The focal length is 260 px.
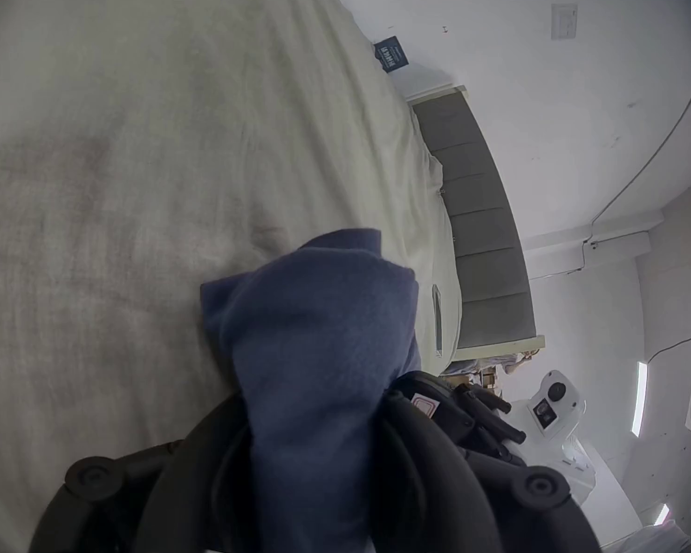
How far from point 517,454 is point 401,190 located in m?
0.40

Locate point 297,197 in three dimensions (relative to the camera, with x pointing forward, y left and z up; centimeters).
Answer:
(15.4, 2.8, 4.8)

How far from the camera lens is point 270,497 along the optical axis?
0.06 m

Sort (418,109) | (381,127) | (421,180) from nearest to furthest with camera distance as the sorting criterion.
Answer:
(381,127), (421,180), (418,109)

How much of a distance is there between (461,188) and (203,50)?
3.355ft

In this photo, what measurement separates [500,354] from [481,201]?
565 mm

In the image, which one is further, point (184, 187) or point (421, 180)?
point (421, 180)

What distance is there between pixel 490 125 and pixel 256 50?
1768 millimetres

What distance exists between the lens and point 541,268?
4.59 m

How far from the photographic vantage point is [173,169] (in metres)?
0.08

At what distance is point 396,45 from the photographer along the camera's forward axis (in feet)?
2.72

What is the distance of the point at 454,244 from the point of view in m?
0.92

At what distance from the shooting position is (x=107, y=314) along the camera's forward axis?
55 millimetres

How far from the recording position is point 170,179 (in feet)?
0.26

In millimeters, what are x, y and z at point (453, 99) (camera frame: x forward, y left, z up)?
(1002, -529, 826)

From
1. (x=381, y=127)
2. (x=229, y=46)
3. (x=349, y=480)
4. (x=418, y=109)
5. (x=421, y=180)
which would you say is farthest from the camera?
(x=418, y=109)

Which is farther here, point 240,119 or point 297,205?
point 297,205

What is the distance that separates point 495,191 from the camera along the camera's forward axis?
2.894 feet

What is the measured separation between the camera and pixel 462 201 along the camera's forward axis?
0.93 meters

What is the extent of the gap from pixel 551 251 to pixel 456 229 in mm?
5114

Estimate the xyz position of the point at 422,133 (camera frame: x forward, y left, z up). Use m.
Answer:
(1.026, -0.351, 0.623)

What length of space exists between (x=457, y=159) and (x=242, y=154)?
106.9 centimetres

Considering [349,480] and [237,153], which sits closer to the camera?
[349,480]
